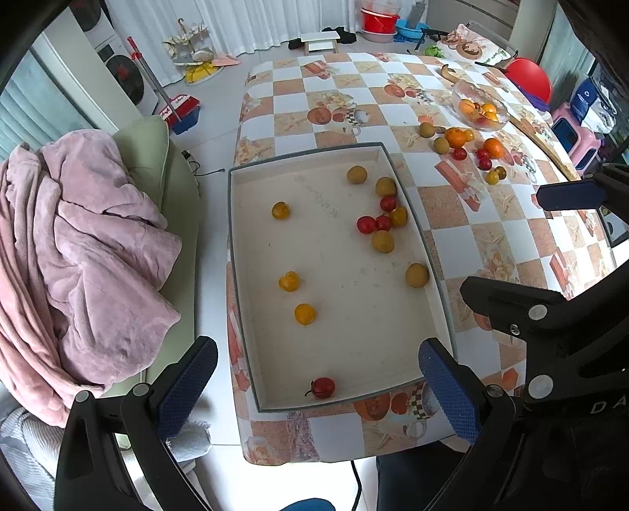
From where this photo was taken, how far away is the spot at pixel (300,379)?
9.5 inches
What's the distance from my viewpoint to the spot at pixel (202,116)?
48.1 inches
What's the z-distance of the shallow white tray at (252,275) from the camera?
10.8 inches
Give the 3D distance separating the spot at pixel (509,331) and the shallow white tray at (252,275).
10.0 inches
